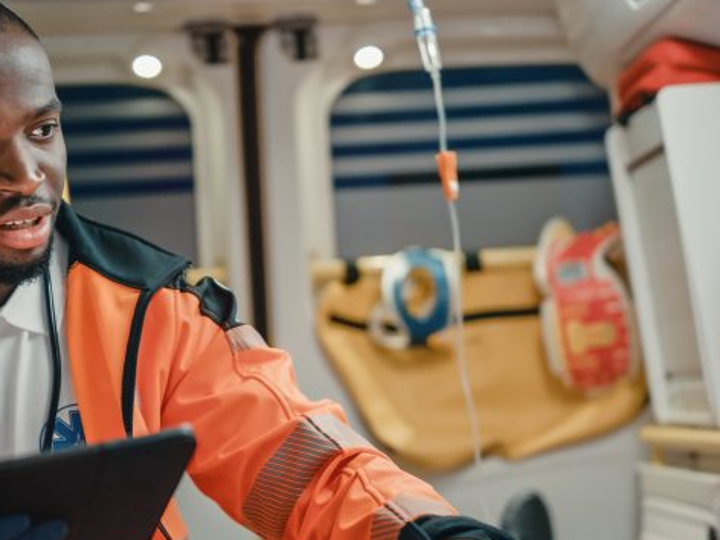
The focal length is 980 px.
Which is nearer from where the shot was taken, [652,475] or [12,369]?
[12,369]

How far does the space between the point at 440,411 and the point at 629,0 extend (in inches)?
49.0

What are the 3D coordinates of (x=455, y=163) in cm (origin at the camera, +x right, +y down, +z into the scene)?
(27, -30, 283)

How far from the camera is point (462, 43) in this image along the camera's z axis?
3129mm

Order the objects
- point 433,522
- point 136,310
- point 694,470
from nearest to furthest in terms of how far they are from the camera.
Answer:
1. point 433,522
2. point 136,310
3. point 694,470

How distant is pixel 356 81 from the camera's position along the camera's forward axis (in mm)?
3160

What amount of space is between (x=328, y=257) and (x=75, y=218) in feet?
4.60

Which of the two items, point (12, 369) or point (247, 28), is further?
point (247, 28)

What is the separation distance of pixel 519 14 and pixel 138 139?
1.25 metres

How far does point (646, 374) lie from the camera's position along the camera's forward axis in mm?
2969

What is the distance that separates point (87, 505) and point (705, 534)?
1.83 m

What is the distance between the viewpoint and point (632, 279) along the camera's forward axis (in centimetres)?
292

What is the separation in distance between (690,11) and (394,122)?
98 cm

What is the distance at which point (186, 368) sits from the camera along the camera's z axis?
1580mm

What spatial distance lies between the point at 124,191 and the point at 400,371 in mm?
1025

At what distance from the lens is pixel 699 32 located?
2.58 metres

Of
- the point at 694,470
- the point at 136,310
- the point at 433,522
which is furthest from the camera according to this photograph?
the point at 694,470

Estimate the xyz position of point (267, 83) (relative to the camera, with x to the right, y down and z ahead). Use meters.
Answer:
(-0.28, -0.57, 3.04)

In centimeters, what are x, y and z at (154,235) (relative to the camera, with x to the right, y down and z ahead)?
(-64, -11, 306)

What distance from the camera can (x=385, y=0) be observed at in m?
3.01

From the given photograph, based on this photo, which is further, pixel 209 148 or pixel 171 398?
pixel 209 148

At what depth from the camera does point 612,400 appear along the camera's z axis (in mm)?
2948

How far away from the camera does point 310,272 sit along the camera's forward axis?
2.96m
